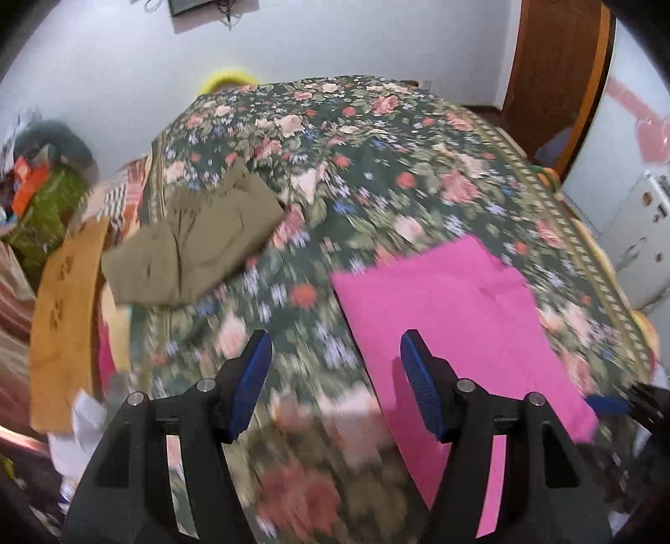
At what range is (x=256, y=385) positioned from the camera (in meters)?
0.093

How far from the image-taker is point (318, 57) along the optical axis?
1.029 m

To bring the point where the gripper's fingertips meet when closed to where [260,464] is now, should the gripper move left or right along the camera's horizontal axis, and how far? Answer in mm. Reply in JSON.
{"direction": "left", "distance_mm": 54}

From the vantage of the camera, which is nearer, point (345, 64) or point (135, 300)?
point (135, 300)

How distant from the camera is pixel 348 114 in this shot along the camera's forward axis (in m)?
0.455

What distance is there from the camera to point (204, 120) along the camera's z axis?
447 mm

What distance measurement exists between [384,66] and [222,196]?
1451 millimetres

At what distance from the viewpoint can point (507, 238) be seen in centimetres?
26.1

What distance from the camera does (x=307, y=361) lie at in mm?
187

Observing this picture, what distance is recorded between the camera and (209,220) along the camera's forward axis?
0.363m

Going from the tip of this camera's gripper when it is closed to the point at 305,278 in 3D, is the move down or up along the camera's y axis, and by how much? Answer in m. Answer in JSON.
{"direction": "up", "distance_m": 0.027}

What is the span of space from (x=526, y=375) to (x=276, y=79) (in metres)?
1.494

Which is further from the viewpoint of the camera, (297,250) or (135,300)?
(135,300)

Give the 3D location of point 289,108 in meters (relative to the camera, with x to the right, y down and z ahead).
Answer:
(-0.102, -0.354, 0.480)

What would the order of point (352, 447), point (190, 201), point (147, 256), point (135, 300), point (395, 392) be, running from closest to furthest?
point (352, 447) < point (395, 392) < point (135, 300) < point (147, 256) < point (190, 201)

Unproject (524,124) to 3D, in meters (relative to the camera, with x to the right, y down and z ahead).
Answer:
(1.529, -1.181, 1.423)

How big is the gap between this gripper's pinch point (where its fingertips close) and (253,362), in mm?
49

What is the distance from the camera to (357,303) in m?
0.203

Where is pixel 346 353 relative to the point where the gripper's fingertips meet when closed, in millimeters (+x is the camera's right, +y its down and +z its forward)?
(8, 31, 61)

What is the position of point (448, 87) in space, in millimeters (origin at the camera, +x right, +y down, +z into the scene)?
(829, -1350, 1418)

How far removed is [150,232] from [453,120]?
600 mm

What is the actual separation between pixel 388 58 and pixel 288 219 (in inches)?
60.20

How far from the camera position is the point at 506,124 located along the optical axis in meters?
1.584

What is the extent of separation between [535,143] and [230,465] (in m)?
2.392

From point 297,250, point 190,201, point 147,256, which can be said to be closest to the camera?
point 297,250

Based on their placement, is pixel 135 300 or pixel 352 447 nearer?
pixel 352 447

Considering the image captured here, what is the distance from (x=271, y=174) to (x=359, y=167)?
14.8cm
